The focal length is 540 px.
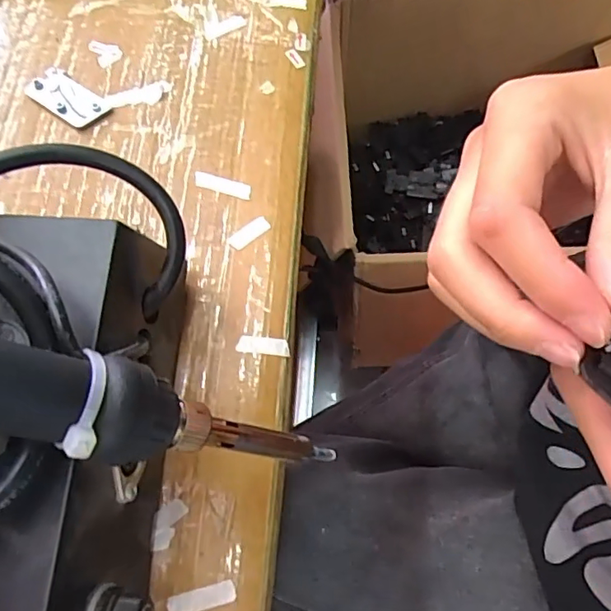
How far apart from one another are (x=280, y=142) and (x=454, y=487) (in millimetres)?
267

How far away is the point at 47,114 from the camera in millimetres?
225

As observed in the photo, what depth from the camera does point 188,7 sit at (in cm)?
24.9

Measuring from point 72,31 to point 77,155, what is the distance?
121 millimetres

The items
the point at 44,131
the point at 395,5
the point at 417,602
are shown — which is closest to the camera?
the point at 44,131

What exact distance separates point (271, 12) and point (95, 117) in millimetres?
94

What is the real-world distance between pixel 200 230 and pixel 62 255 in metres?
0.068

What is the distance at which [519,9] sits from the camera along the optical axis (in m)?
0.824

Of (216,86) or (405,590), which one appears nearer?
(216,86)

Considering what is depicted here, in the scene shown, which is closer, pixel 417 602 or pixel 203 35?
pixel 203 35

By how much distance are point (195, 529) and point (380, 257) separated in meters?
0.506

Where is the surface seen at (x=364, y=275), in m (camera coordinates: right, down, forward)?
(0.071, -0.036, 0.648)

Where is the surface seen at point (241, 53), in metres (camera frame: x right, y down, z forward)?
(-0.029, -0.113, 0.240)

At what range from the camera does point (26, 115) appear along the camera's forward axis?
0.226 meters

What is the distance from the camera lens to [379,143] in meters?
0.997

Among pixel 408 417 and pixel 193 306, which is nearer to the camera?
pixel 193 306

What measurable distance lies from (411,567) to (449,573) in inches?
0.93

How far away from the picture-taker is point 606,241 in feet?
0.478

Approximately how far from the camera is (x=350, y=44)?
879 millimetres

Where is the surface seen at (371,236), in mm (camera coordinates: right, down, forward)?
(118, -123, 960)

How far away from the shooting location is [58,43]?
9.49 inches

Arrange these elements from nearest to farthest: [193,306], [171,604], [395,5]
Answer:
[171,604] → [193,306] → [395,5]

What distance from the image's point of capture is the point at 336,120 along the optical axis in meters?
0.736
